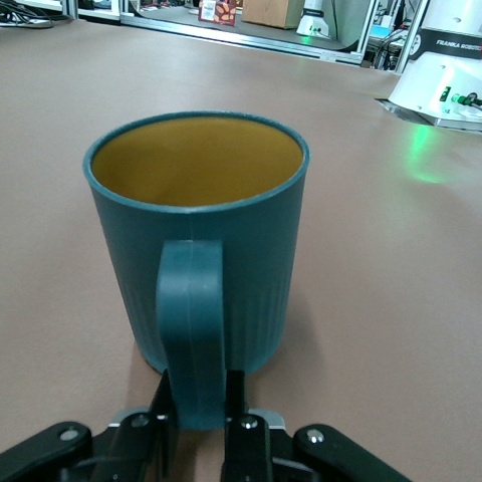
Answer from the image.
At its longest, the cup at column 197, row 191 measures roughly 4.4 in.
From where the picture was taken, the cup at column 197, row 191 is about 6.9 in away.
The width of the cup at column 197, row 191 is 2.6 in.
